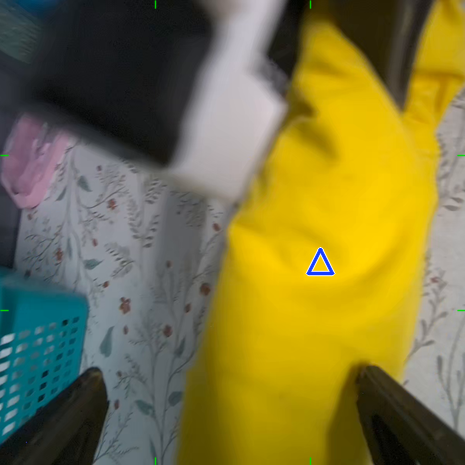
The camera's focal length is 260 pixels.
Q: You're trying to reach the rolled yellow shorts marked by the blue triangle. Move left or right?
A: The rolled yellow shorts marked by the blue triangle lies to the gripper's right.
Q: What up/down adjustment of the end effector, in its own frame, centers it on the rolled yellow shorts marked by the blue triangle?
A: For the arm to point straight at the rolled yellow shorts marked by the blue triangle, its up/down shift in the gripper's own frame is 3.9 cm up.
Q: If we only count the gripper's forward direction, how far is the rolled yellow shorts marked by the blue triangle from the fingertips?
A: The gripper's remaining advance to be level with the rolled yellow shorts marked by the blue triangle is 1.3 cm.
